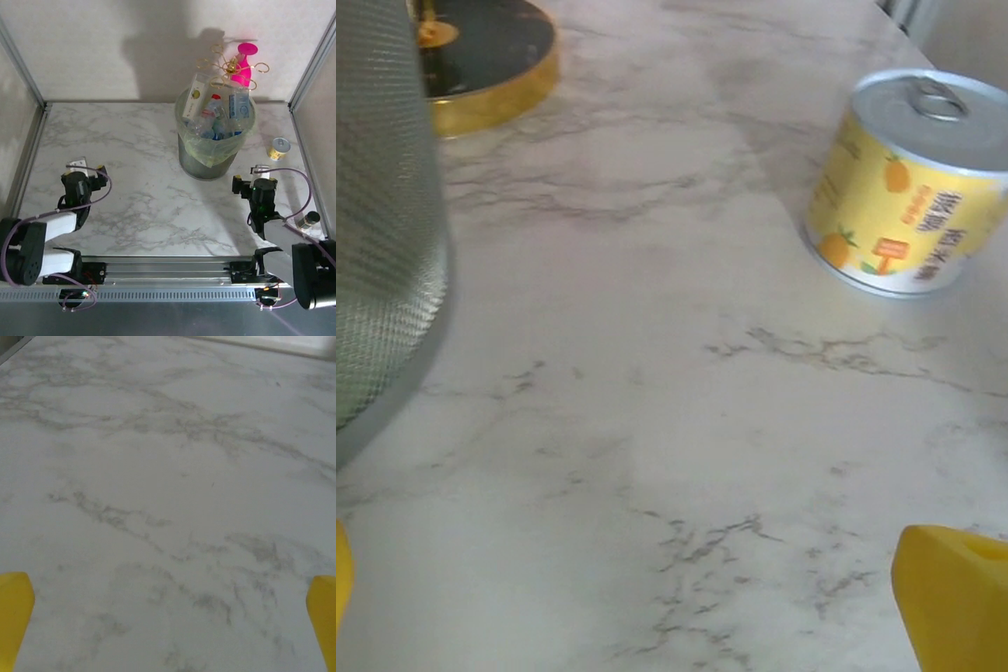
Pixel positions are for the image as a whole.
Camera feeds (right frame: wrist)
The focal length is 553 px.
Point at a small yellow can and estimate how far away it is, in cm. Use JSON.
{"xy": [921, 182], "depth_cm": 19.4}
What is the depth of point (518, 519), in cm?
16.8
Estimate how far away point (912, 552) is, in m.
0.090
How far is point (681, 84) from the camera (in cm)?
33.9
